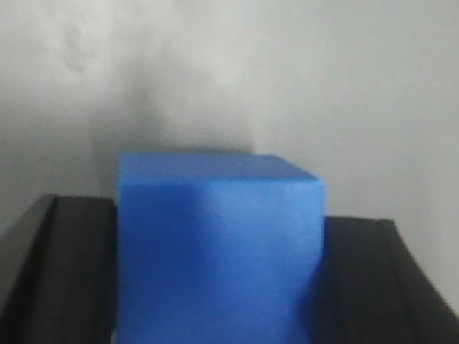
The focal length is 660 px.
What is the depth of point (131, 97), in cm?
14.1
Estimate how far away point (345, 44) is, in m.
0.153
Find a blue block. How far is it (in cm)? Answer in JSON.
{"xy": [221, 230], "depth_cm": 10.6}
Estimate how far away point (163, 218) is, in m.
0.105
